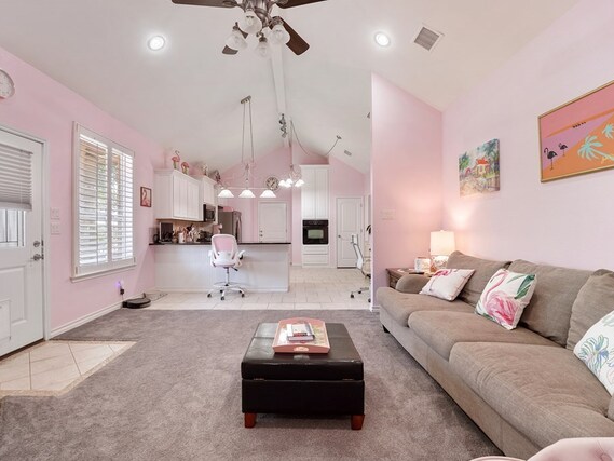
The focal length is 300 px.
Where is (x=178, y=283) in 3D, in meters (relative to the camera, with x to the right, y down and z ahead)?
(-2.25, 0.92, 5.14)

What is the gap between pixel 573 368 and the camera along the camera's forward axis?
1.45 meters

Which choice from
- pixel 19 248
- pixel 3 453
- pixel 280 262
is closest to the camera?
pixel 3 453

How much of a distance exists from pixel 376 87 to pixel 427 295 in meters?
2.72

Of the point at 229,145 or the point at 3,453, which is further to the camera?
the point at 229,145

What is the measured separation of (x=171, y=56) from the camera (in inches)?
134

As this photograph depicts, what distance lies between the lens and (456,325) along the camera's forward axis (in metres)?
2.01

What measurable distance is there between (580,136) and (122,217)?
4843 mm

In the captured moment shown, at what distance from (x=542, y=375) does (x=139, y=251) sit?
15.9 feet

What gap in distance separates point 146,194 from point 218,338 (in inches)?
116

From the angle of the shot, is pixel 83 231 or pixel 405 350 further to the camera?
pixel 83 231

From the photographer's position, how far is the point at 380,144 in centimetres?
399

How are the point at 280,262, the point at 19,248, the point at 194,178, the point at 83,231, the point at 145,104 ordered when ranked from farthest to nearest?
1. the point at 194,178
2. the point at 280,262
3. the point at 145,104
4. the point at 83,231
5. the point at 19,248

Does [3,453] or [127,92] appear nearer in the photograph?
[3,453]

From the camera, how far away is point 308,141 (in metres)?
8.12

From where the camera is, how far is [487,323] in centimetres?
208

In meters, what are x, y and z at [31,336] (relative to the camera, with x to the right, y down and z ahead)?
(-2.56, 0.98, 2.68)

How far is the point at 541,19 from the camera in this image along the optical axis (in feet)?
7.77

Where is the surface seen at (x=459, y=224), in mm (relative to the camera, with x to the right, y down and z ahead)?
(1797, -78, 3678)

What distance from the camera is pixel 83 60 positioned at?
2.88 meters

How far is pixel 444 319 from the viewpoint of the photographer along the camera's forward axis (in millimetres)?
2159

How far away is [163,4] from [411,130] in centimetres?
311

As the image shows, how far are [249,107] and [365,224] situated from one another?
4333mm
